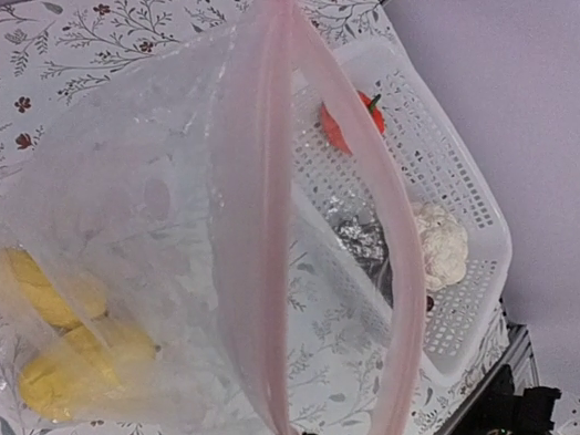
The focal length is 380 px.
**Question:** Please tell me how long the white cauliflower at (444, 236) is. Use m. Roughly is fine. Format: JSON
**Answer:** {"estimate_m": 0.10}

